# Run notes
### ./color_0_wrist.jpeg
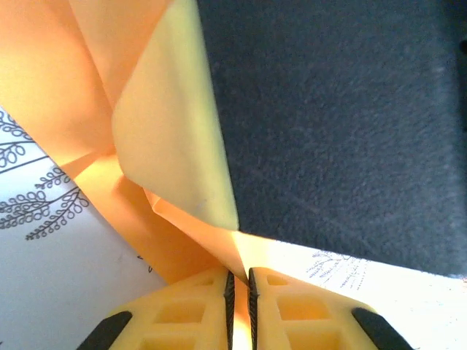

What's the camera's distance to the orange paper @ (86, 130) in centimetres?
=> 7.6
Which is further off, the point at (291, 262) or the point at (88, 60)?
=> point at (291, 262)
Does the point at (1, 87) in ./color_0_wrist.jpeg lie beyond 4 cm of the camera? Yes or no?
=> Yes.
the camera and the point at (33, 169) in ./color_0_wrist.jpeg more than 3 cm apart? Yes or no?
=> Yes.
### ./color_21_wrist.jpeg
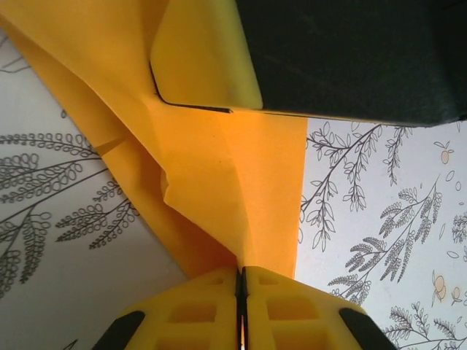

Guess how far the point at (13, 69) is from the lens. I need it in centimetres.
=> 7.0
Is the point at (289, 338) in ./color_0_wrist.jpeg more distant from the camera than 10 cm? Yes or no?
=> No.
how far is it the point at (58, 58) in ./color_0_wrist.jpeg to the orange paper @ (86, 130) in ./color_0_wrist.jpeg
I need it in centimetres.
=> 1.9
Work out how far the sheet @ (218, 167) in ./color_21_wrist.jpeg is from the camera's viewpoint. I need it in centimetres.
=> 9.4
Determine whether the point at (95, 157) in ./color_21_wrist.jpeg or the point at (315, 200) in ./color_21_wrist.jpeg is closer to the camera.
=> point at (95, 157) in ./color_21_wrist.jpeg
